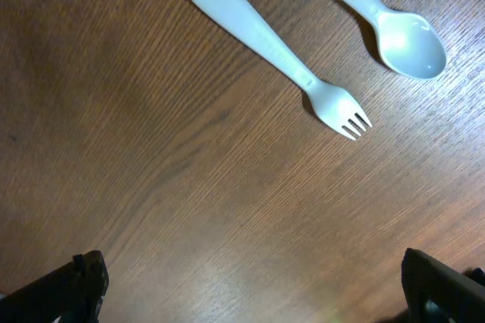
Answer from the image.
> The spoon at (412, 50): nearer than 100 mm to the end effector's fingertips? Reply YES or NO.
NO
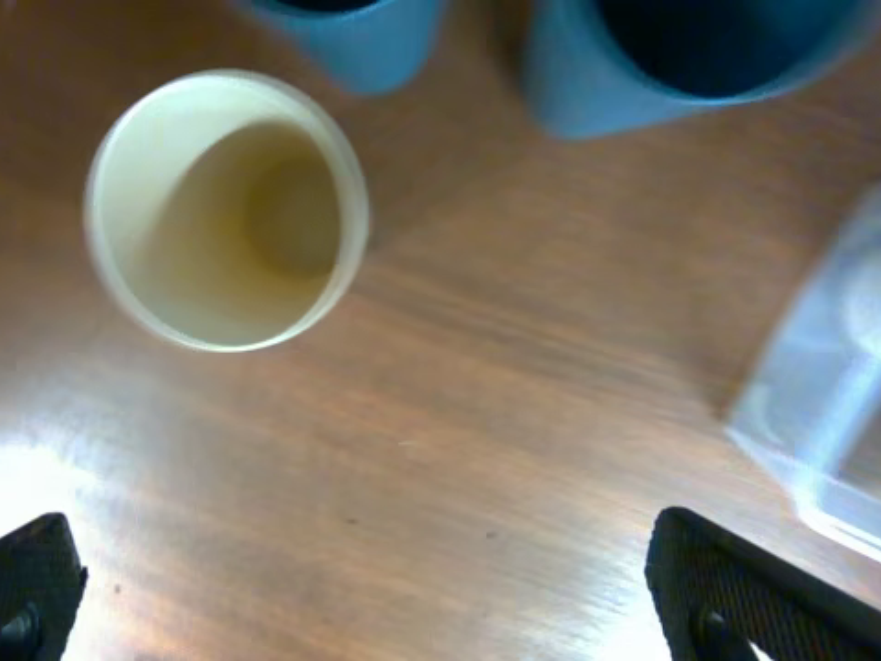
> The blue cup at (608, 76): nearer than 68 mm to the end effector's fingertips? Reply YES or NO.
NO
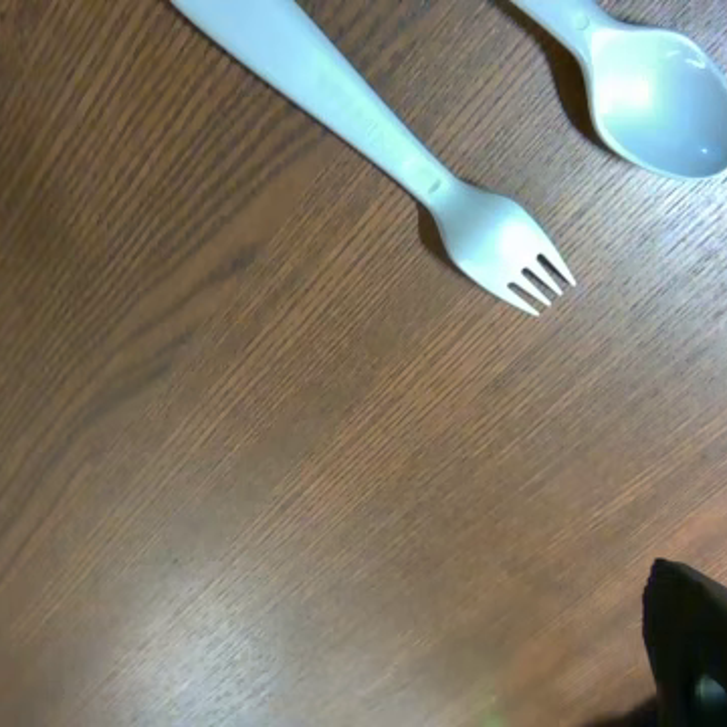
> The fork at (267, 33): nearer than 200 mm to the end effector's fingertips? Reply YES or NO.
YES
